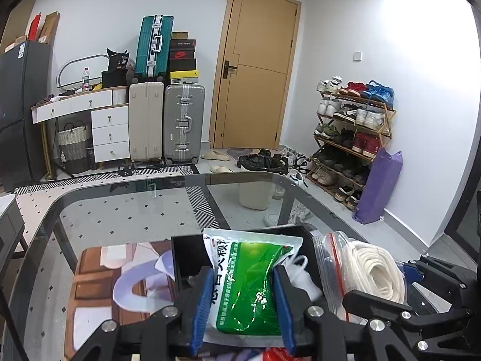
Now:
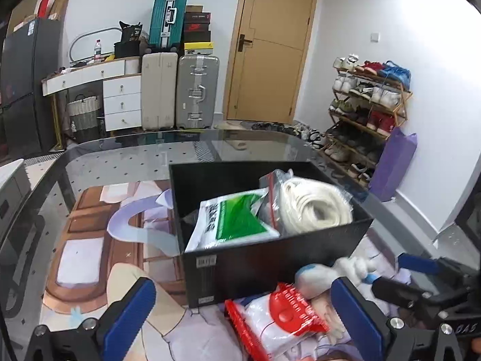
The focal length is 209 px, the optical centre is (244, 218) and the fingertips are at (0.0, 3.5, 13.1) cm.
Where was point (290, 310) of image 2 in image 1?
out of view
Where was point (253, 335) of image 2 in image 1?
out of view
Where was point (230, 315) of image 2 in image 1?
out of view
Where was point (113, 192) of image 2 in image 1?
[113, 255]
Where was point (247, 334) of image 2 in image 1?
out of view
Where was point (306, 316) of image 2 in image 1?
out of view
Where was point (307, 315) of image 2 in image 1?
out of view
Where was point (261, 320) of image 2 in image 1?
out of view
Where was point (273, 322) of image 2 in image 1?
out of view
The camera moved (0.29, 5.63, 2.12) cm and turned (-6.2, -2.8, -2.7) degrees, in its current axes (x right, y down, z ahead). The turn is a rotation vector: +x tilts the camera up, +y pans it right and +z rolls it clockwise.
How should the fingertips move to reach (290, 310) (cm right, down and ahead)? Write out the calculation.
Match in image 1: out of view, so can't triangulate
Estimated depth ≈ 14.9 cm
Right of the camera ≈ 3.7 cm
Down from the camera ≈ 7.2 cm
Offset = (right, down, depth) - fingertips = (3.7, 7.2, 14.9) - (0.0, 3.5, 13.1) = (3.7, 3.7, 1.8) cm
Between the fingers? no
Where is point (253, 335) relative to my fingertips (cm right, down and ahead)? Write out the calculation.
Match in image 1: out of view, so can't triangulate
Estimated depth ≈ 13.6 cm
Right of the camera ≈ 0.7 cm
Down from the camera ≈ 8.6 cm
Offset = (right, down, depth) - fingertips = (0.7, 8.6, 13.6) - (0.0, 3.5, 13.1) = (0.7, 5.1, 0.5) cm
Between the fingers? no
